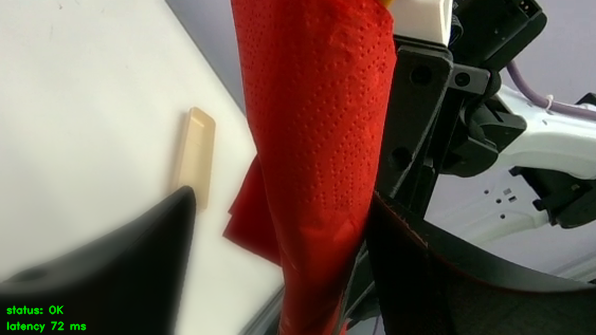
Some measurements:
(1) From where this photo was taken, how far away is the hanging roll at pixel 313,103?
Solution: 8 cm
